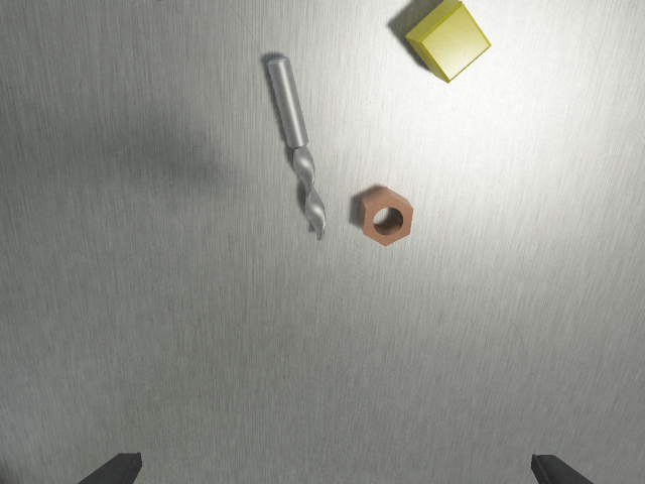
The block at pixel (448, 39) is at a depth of 9 inches.
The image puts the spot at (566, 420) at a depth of 15 inches.
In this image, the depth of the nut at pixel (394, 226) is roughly 12 inches.
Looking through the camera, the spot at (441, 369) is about 14 inches away.
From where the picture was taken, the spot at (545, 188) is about 12 inches away.
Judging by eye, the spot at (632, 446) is 16 inches from the camera.
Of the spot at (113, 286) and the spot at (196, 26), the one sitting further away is the spot at (113, 286).
